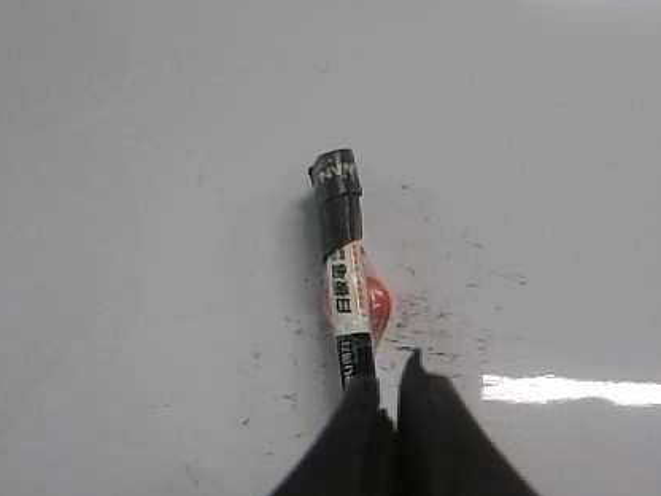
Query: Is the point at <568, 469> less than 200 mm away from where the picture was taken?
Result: No.
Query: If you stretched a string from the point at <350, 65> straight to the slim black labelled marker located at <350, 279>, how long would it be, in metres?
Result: 0.113 m.
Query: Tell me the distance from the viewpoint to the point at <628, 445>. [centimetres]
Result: 31.8 cm.
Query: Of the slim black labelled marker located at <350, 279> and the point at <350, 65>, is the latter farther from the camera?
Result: Yes.
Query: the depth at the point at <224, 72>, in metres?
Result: 0.382 m.
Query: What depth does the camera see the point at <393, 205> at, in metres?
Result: 0.355 m.
